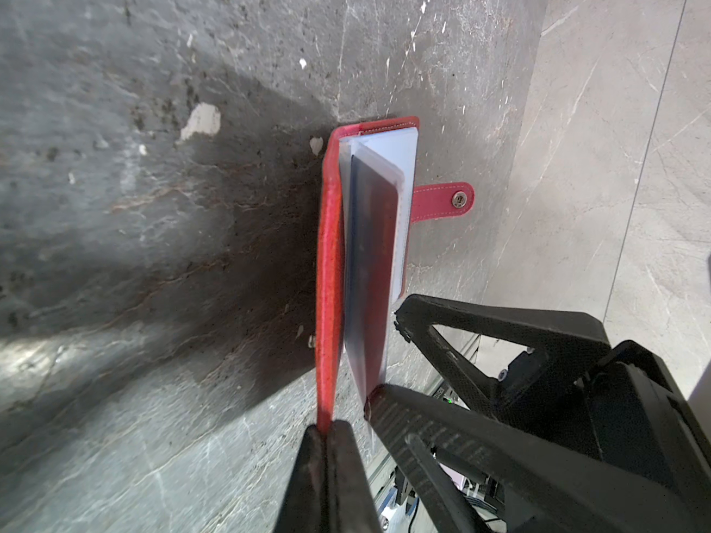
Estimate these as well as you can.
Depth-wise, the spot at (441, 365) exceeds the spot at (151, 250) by 3.4 inches.
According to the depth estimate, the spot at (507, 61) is 16.1 inches from the camera.
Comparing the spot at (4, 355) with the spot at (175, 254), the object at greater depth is the spot at (175, 254).
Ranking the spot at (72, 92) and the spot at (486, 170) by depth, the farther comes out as the spot at (486, 170).
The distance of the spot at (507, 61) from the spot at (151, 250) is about 17.5 inches.
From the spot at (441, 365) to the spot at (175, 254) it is 5.0 inches.
